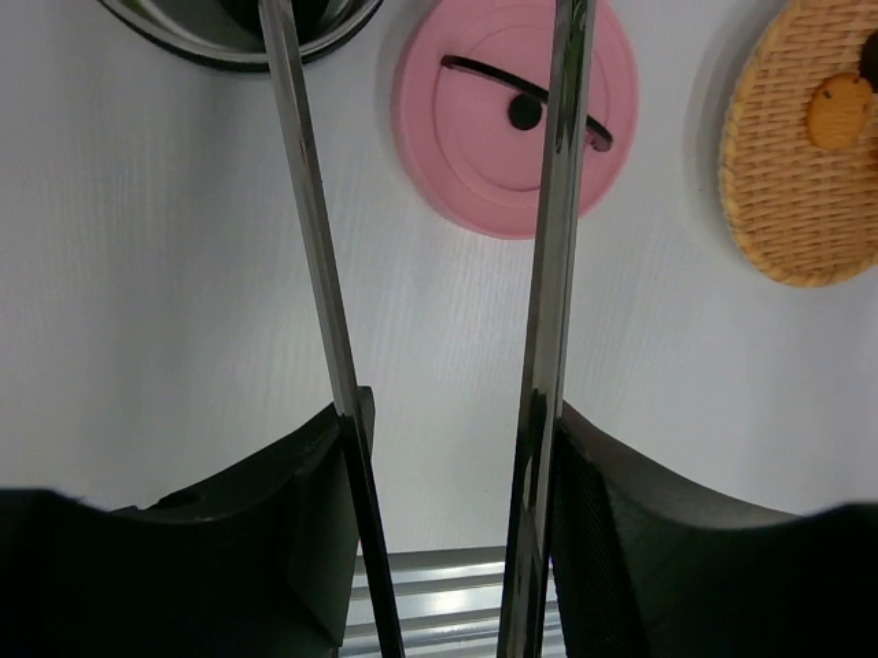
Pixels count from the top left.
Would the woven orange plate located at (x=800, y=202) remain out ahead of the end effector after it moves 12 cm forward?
yes
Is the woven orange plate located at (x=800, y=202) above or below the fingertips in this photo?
above
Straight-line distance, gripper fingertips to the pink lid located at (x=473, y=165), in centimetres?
14.1 cm
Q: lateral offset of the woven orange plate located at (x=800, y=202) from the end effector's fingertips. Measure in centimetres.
right by 21.3 cm
